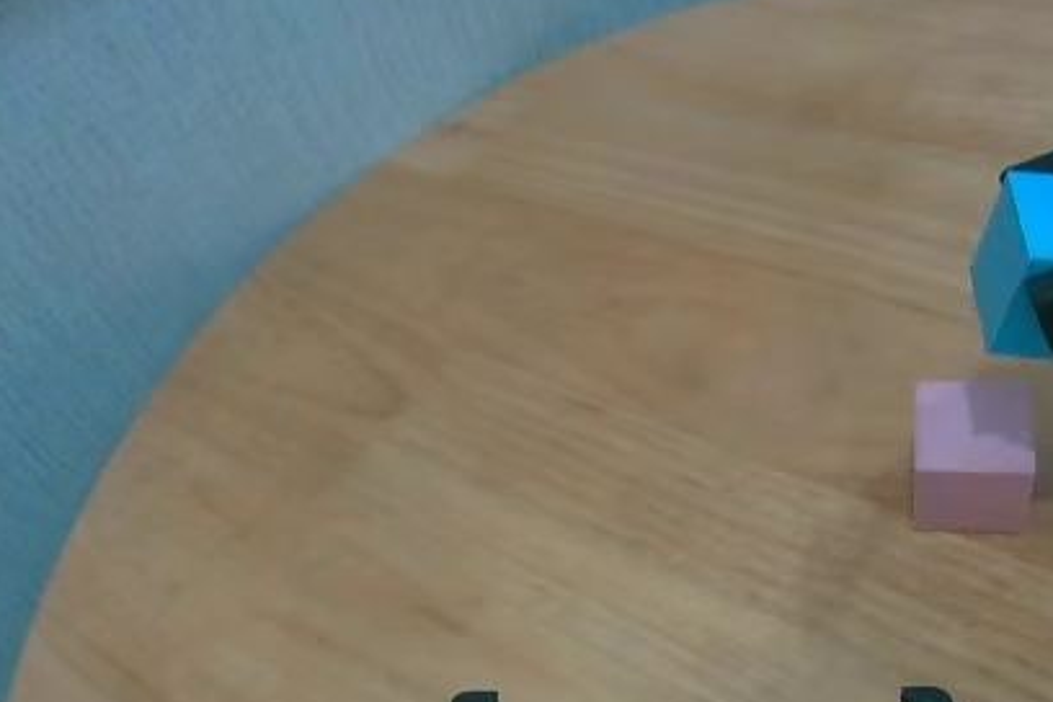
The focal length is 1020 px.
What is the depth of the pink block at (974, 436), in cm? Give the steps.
Actual size ≈ 4.1 cm
Opposite edges: (974, 383), (974, 530)
Size in pixels = 530 - 383 = 147 px
Depth = focal length * actual size / size in pixels = 1020 * 4.1 / 147 = 28.4 cm
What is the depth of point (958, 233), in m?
0.354
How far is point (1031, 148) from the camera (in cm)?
37.2
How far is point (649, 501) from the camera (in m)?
0.311
